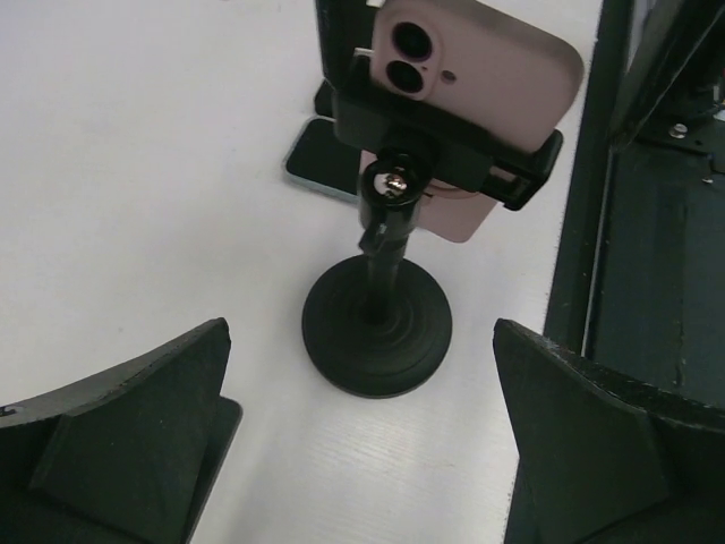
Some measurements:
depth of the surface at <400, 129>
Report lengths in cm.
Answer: 18.3
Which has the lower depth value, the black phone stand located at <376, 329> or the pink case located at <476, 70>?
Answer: pink case
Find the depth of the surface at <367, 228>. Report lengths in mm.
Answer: 196
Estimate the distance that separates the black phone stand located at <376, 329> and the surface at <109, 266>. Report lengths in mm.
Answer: 223
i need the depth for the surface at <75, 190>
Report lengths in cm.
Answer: 38.7
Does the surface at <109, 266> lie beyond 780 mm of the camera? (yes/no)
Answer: no
